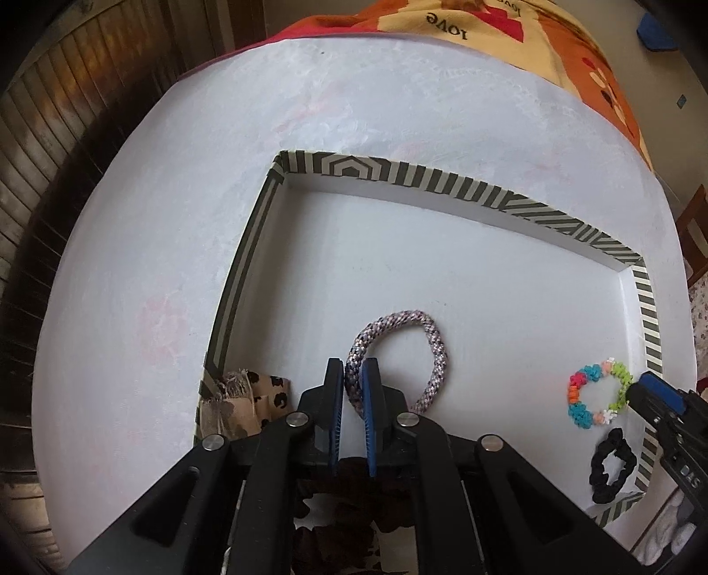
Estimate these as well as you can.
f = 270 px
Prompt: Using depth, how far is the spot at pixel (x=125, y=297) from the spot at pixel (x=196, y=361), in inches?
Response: 3.1

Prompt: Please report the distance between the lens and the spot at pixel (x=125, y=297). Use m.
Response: 0.140

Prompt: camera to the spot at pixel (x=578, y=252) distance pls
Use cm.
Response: 17.3

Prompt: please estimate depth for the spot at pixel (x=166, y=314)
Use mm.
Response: 140

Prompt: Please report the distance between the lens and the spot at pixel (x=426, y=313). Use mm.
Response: 149

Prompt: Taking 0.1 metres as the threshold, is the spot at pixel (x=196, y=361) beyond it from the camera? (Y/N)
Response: Y

